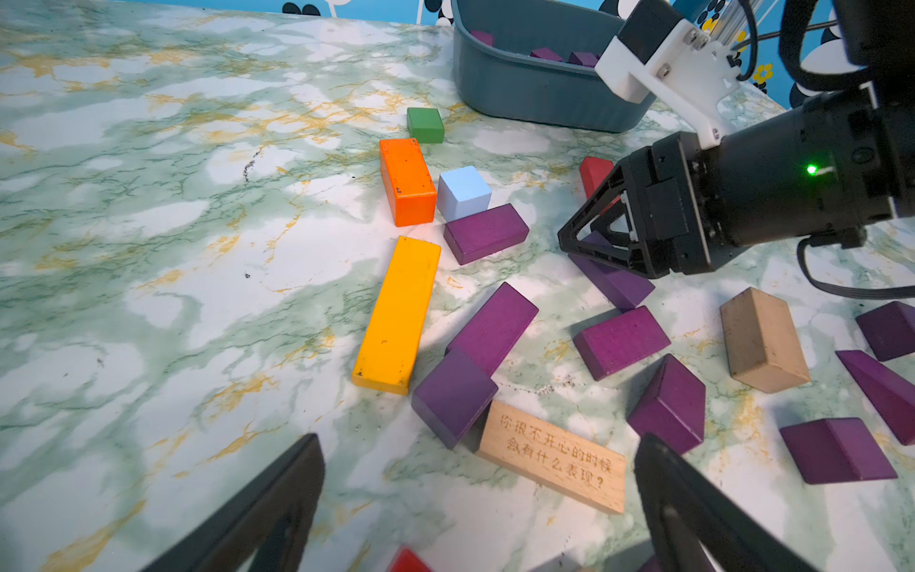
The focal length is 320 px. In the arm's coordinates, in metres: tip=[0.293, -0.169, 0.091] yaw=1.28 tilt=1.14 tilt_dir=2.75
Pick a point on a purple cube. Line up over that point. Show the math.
Purple cube: pixel (455, 392)
Spot straight below the gripper: (439, 483)
Offset right in the image ≈ 0.003 m
Offset up in the image ≈ 0.032 m
Image right, in the arm's axes = (cos(yaw), sin(yaw)) = (cos(1.28), sin(1.28)) = (0.287, 0.958)
Image up, in the arm's axes = (-sin(yaw), cos(yaw)) = (-0.958, 0.287)
Move = offset right · image right + offset up · image up = 0.003 · (0.287, 0.958) + 0.032 · (-0.958, 0.287) = (-0.030, 0.012) m
New position = tip + move = (0.293, -0.169) + (-0.030, 0.012) = (0.263, -0.157) m
Length of the move = √((-0.030)² + 0.012²) = 0.032 m
Already lined up (within 0.02 m)? 0.032 ≥ 0.02, so no
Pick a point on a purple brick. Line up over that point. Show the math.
Purple brick: pixel (837, 454)
Spot straight below the gripper: (439, 483)
Offset right in the image ≈ 0.223 m
Offset up in the image ≈ 0.014 m
Image right, in the arm's axes = (cos(yaw), sin(yaw)) = (cos(1.28), sin(1.28)) = (0.287, 0.958)
Image up, in the arm's axes = (-sin(yaw), cos(yaw)) = (-0.958, 0.287)
Move = offset right · image right + offset up · image up = 0.223 · (0.287, 0.958) + 0.014 · (-0.958, 0.287) = (0.051, 0.218) m
New position = tip + move = (0.293, -0.169) + (0.051, 0.218) = (0.344, 0.049) m
Length of the move = √(0.051² + 0.218²) = 0.224 m
Already lined up (within 0.02 m)? 0.224 ≥ 0.02, so no
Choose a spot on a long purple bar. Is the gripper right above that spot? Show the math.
Long purple bar: pixel (484, 233)
Spot straight below the gripper: (439, 483)
Offset right in the image ≈ 0.022 m
Offset up in the image ≈ 0.145 m
Image right, in the arm's axes = (cos(yaw), sin(yaw)) = (cos(1.28), sin(1.28)) = (0.287, 0.958)
Image up, in the arm's axes = (-sin(yaw), cos(yaw)) = (-0.958, 0.287)
Move = offset right · image right + offset up · image up = 0.022 · (0.287, 0.958) + 0.145 · (-0.958, 0.287) = (-0.133, 0.063) m
New position = tip + move = (0.293, -0.169) + (-0.133, 0.063) = (0.160, -0.106) m
Length of the move = √((-0.133)² + 0.063²) = 0.147 m
Lined up (within 0.02 m)? 0.147 ≥ 0.02, so no
